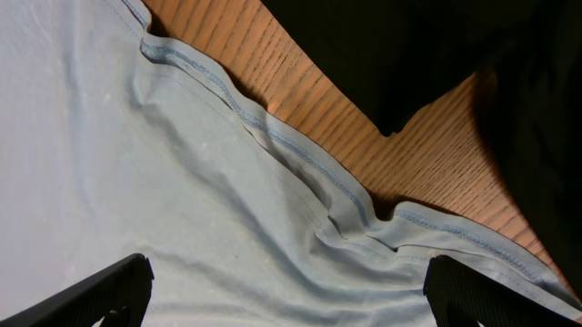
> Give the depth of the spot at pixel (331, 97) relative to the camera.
196 millimeters
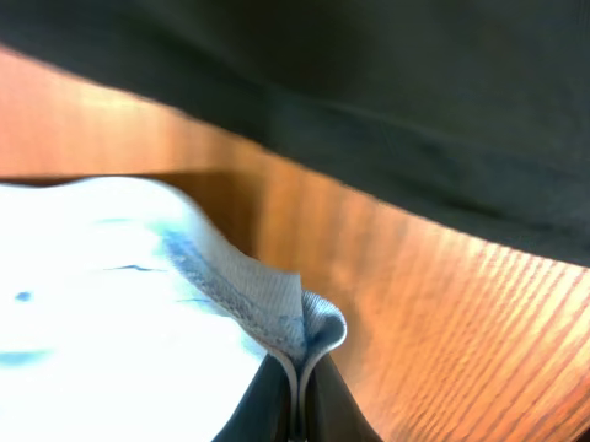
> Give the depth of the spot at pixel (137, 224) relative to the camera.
109 millimeters
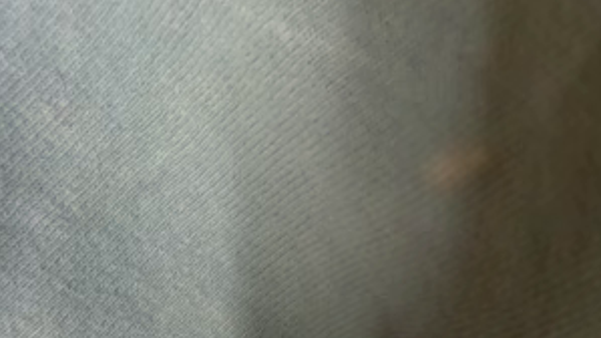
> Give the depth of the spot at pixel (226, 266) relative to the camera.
86 millimeters
